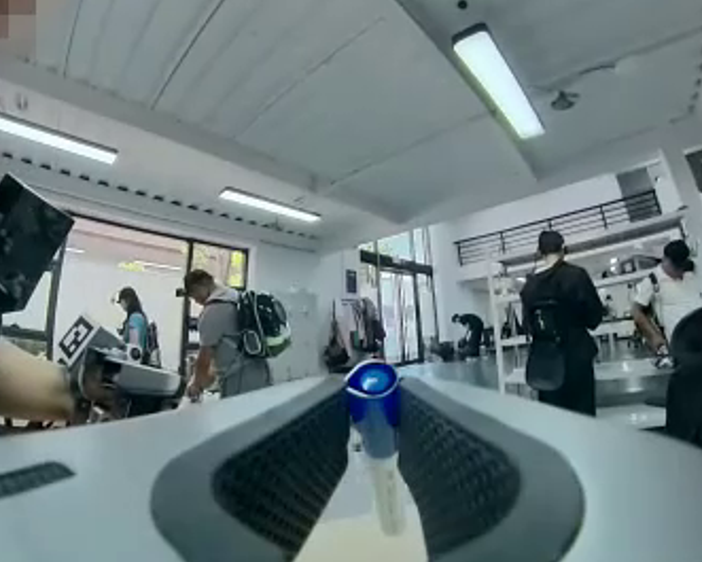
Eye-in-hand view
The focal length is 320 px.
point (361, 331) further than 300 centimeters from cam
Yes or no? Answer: Yes.
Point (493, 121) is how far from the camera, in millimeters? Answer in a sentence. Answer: From the viewpoint of this photo, point (493, 121) is 2061 millimeters away.
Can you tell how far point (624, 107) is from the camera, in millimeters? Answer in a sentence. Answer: The estimated depth of point (624, 107) from the camera is 1976 millimeters.
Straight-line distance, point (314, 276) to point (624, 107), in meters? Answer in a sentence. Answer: The distance from point (314, 276) to point (624, 107) is 4.905 meters.
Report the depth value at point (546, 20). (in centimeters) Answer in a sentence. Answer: Point (546, 20) has a depth from the camera of 129.7 centimeters.
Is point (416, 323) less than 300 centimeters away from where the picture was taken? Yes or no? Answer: No.
